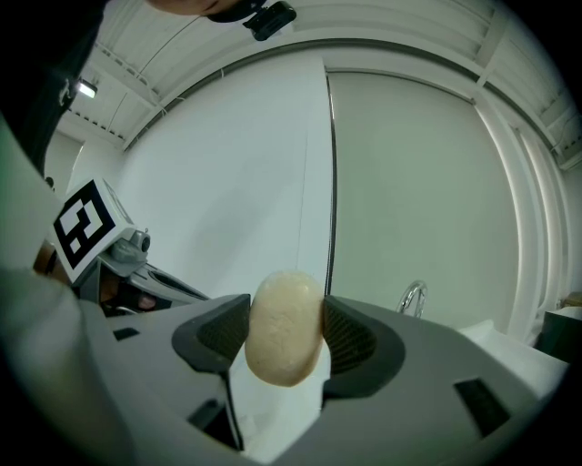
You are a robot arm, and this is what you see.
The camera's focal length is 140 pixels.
How far would I have to move to get from the surface at x=234, y=179 to the soap at x=285, y=327 in a straight line?
[1] 30.2 cm
[2] 111.0 cm
[3] 57.9 cm
[4] 213.0 cm
3
the depth at the soap at x=285, y=327?
[1] 1.8 cm
[2] 8.2 cm
[3] 3.9 cm
[4] 0.9 cm
2
Can you tell how far the surface at x=339, y=232 is from the camera?
[1] 11.7 cm
[2] 56.0 cm
[3] 122.5 cm
[4] 25.6 cm
2
which is deeper the surface at x=207, y=113 or the surface at x=234, y=179
[1] the surface at x=207, y=113
[2] the surface at x=234, y=179
1
What distance separates the surface at x=386, y=175 from the surface at x=356, y=151?
[1] 18.8 cm
[2] 40.7 cm
1
